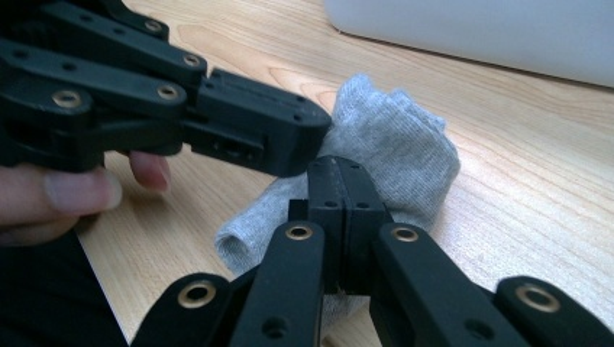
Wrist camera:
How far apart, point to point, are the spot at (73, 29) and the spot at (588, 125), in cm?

The distance is about 18.9 centimeters.

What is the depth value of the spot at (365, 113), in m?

Roughly 0.084 meters.

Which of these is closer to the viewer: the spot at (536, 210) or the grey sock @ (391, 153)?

Pretty sure it's the grey sock @ (391, 153).

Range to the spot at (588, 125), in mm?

It's 127 millimeters away.

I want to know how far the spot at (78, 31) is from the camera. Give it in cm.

9.4 centimeters from the camera.

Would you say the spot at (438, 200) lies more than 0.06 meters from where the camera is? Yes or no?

Yes

